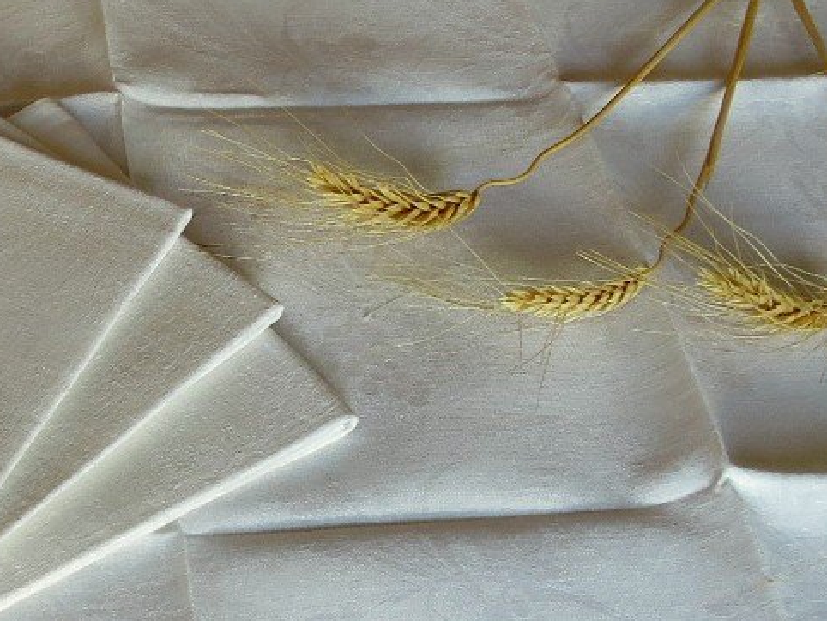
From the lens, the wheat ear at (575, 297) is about 93.4 cm away.
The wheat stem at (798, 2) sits 107.7 cm from the camera.
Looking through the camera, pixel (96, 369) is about 89.3 cm away.
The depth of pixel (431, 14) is 107.2 cm.
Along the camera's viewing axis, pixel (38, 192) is 94.0 cm out.
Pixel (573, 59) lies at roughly 106.1 cm from the camera.
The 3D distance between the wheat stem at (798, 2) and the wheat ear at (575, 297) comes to 21.8 cm.
